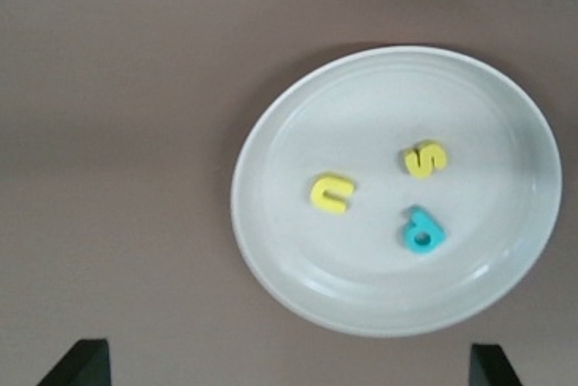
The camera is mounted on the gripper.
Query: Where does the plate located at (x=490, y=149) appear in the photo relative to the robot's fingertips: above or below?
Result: In the photo, the plate located at (x=490, y=149) is above the robot's fingertips.
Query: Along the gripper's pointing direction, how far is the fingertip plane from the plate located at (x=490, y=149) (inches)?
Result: 8.4 inches along the approach axis.
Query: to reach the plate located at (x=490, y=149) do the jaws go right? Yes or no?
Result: Yes.
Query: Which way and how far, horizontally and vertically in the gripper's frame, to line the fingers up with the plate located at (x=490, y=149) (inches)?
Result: The gripper should go 4.2 inches to the right and 1.0 inches up.
